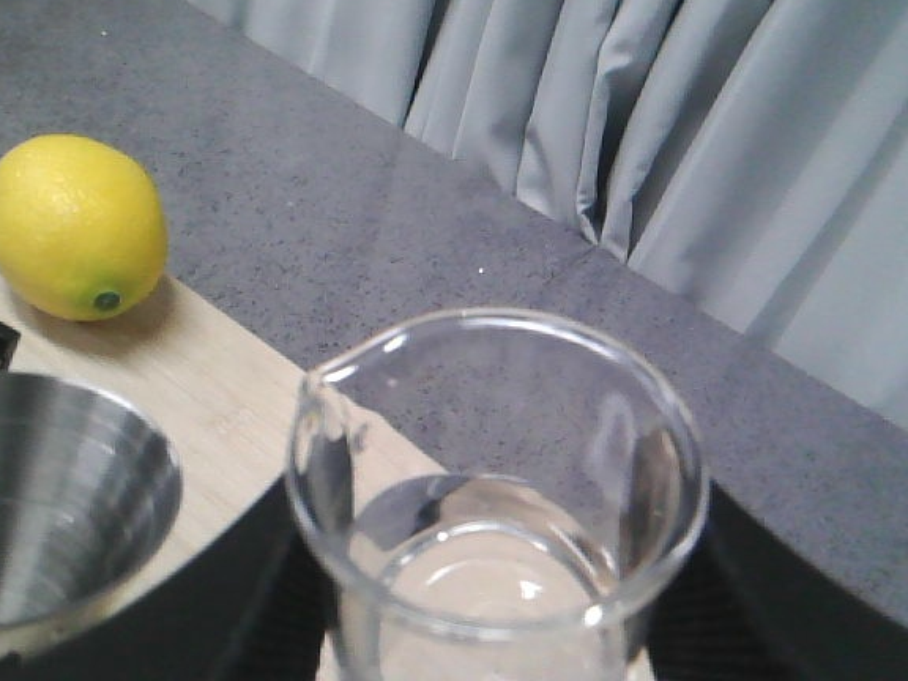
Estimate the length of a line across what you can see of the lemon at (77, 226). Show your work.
Real size: about 7.3 cm
Edges: (77, 136), (77, 319)
Apparent size = 319 - 136 = 183 px
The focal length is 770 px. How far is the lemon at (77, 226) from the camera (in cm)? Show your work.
Depth = focal length * real size / apparent size = 770 * 7.3 / 183 = 30.7 cm
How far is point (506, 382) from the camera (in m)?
0.106
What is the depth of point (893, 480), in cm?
49.4
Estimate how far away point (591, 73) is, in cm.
56.6
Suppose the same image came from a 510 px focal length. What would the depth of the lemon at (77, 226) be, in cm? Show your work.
Depth = focal length * real size / apparent size = 510 * 7.3 / 183 = 20.3 cm
